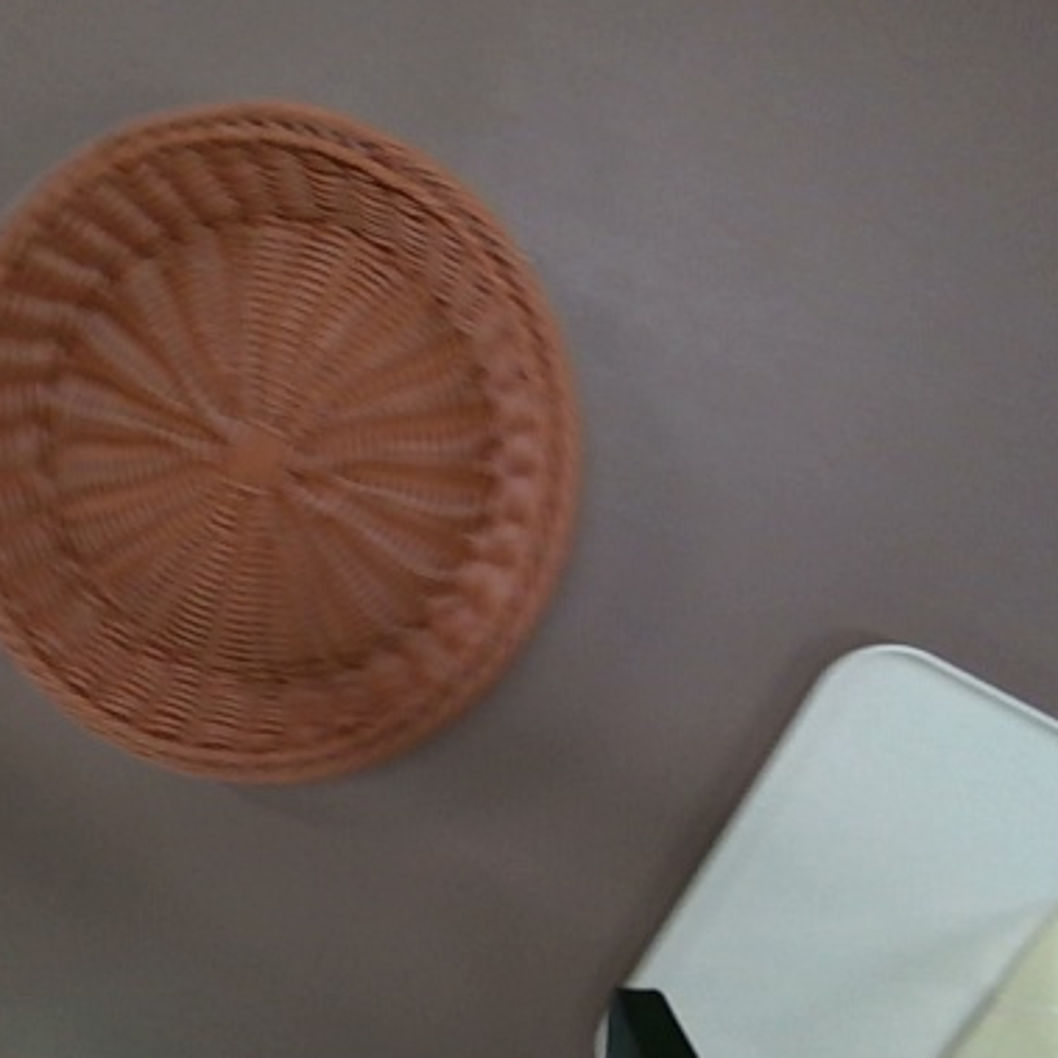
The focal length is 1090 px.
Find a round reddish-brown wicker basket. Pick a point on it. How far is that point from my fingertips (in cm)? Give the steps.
Where the fingertips would meet: at (298, 1000), depth ≈ 16.3 cm
Round reddish-brown wicker basket: at (255, 403), depth ≈ 51.0 cm
Ahead = object depth − fingertip depth = 51.0 − 16.3 = 34.7 cm
Right of the fingertips ≈ -4.6 cm
Down from the fingertips ≈ -17.0 cm
Straight-line distance = √(ahead² + right² + down²) = √(34.7² + (-4.6)² + (-17.0)²) = 38.9 cm
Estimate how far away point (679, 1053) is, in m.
0.127
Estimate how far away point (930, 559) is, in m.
0.489
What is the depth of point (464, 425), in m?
0.497
